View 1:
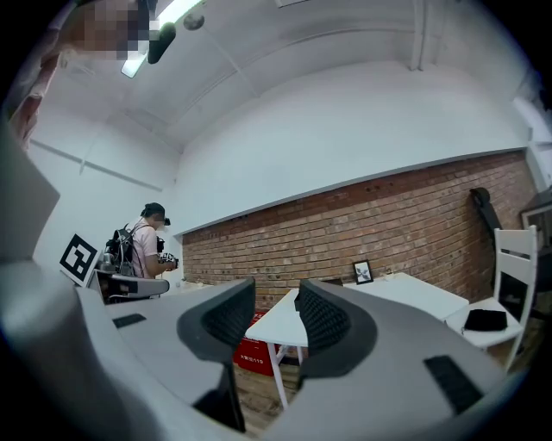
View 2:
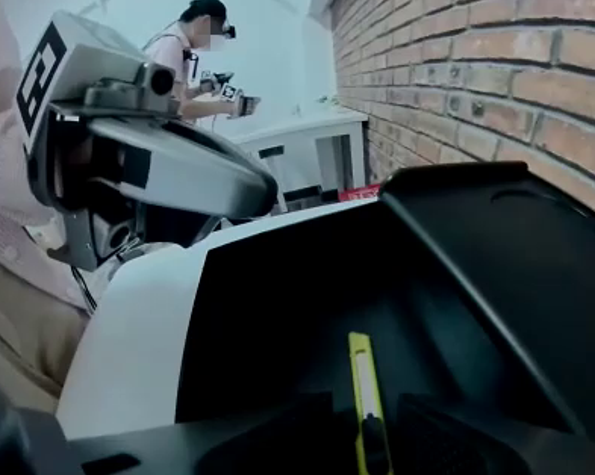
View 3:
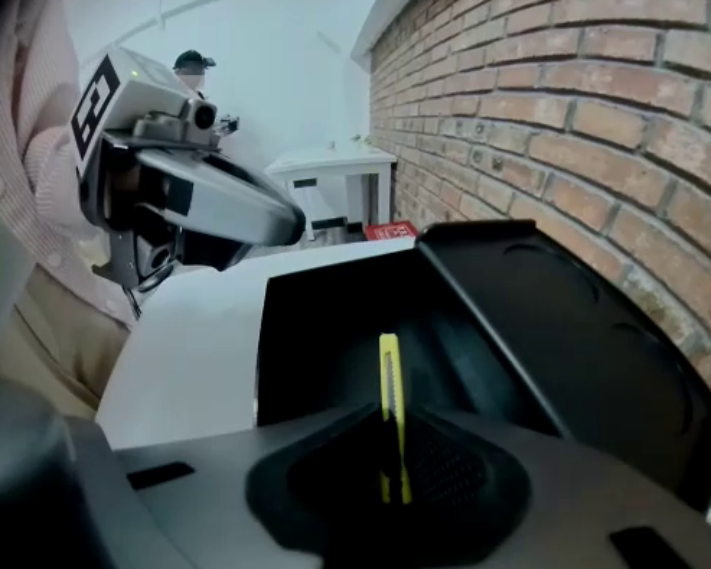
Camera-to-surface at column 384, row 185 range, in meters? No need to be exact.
Along the camera's viewing axis, the surface at column 384, row 185 is 1.0 m out.

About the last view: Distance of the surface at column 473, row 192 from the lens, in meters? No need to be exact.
The distance between the lens and the surface at column 473, row 192 is 0.4 m.

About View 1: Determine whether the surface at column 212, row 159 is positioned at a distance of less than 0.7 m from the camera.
No.

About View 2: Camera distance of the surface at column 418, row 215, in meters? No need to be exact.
The surface at column 418, row 215 lies at roughly 0.1 m from the camera.

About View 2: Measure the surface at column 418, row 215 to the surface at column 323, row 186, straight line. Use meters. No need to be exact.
The surface at column 418, row 215 and the surface at column 323, row 186 are 1.9 m apart.

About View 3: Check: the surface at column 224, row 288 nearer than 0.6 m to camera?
Yes.

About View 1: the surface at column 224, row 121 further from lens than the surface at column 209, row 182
Yes.

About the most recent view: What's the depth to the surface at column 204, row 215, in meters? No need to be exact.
The surface at column 204, row 215 lies at roughly 0.1 m from the camera.

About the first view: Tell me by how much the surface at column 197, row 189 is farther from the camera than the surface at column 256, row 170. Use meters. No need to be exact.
The range offset of the surface at column 197, row 189 beyond the surface at column 256, row 170 is 0.4 m.

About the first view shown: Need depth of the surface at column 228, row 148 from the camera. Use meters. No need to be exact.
From the lens, the surface at column 228, row 148 is about 1.4 m away.

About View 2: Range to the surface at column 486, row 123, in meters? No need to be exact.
The surface at column 486, row 123 lies at roughly 0.3 m from the camera.

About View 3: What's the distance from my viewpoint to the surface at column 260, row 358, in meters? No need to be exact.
The surface at column 260, row 358 appears at a camera distance of 0.1 m.

